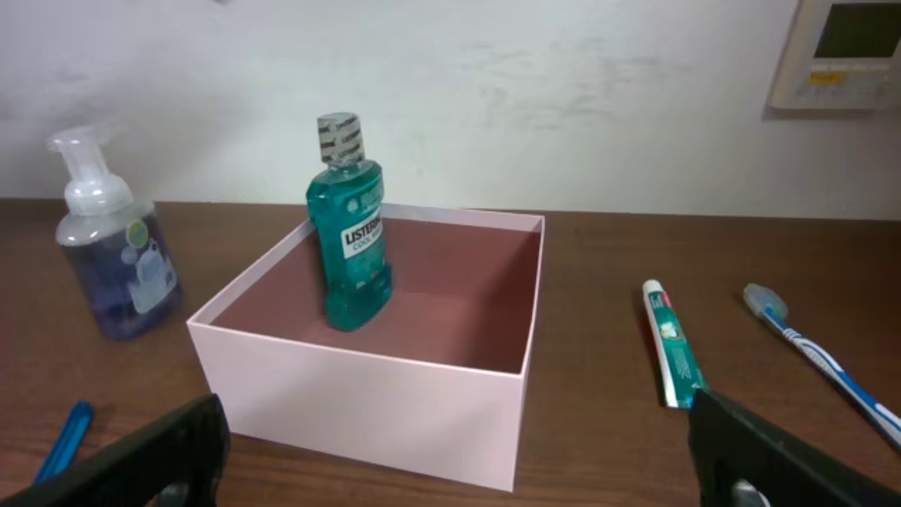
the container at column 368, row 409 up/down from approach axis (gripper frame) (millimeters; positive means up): -113
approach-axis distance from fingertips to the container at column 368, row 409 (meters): 0.12
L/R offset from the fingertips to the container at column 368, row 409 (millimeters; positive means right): -44
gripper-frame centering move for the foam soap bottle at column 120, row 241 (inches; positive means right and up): [-10, -3]
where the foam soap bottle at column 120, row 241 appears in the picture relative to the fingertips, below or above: above
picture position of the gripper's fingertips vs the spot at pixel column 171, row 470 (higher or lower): higher
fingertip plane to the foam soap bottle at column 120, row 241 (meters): 0.26
